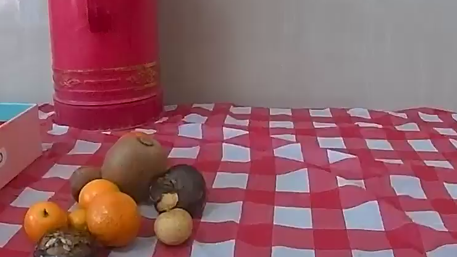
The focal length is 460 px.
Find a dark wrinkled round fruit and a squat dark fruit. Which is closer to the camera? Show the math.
Dark wrinkled round fruit: pixel (177, 189), depth ≈ 34.6 cm
Squat dark fruit: pixel (66, 254), depth ≈ 26.8 cm
Comparison: 26.8 < 34.6
Closer to the camera: squat dark fruit
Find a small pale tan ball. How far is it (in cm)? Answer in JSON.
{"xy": [172, 226], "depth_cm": 30.5}
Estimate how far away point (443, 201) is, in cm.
35.1
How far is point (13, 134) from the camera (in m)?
0.414
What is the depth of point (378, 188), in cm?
37.7
